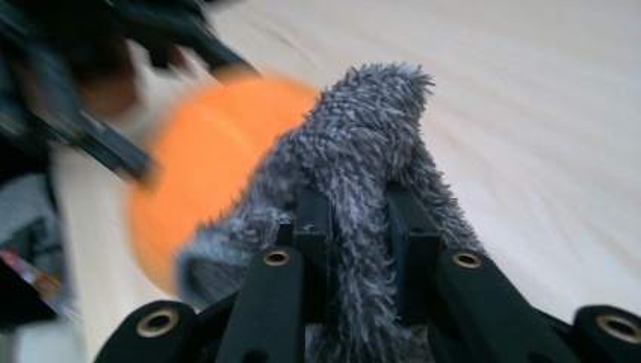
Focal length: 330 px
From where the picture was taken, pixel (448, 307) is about 6 cm away.
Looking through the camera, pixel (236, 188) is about 12 cm away.
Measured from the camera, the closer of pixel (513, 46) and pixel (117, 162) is pixel (117, 162).
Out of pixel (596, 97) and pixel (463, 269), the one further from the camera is pixel (596, 97).
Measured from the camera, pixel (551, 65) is 26 cm away.
